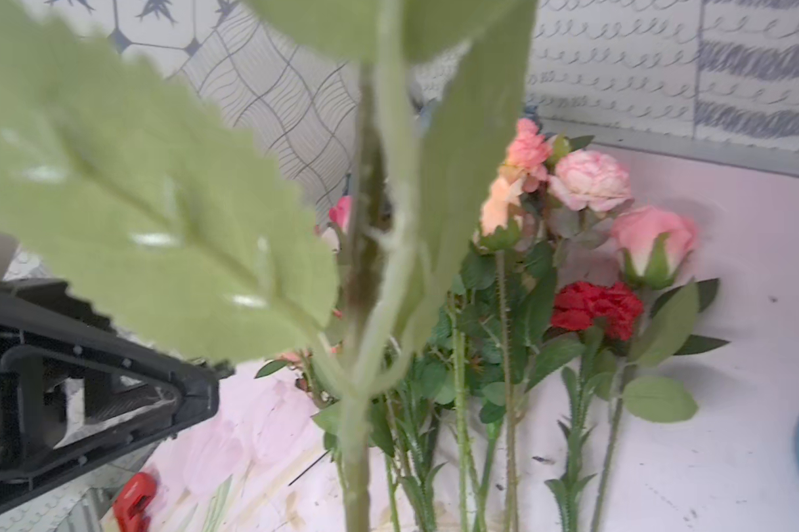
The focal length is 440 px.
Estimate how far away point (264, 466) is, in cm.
49.7
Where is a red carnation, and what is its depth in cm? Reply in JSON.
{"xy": [583, 303], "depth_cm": 33.2}
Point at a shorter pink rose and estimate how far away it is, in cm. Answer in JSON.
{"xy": [591, 177], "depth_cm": 34.7}
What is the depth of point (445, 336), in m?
0.377
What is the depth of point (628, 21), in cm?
39.1
